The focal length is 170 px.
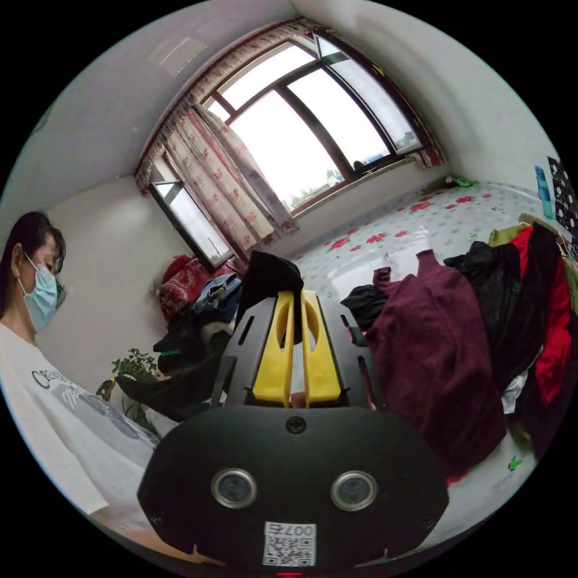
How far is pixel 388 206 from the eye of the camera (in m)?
1.530

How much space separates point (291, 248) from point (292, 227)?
26.8cm

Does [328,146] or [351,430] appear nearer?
[351,430]

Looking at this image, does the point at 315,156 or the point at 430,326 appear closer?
the point at 430,326

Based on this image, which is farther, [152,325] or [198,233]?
[198,233]

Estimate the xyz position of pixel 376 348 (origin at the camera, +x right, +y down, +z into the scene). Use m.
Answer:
(0.271, 0.172, 0.487)

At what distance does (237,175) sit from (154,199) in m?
1.285

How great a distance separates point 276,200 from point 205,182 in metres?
1.008

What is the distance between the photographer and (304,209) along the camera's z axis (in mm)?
1843

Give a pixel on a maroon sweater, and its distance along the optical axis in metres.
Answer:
(433, 355), 0.314 metres

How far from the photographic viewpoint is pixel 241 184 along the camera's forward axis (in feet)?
5.552

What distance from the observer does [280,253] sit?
2140mm

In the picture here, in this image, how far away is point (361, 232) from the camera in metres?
1.469

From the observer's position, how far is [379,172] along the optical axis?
4.607 feet

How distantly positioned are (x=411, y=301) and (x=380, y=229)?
1049 millimetres

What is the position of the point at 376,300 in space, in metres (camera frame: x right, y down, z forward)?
(0.357, 0.024, 0.659)

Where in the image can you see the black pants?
[268,280]

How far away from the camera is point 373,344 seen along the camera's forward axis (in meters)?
0.509

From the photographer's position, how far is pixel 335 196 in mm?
1657
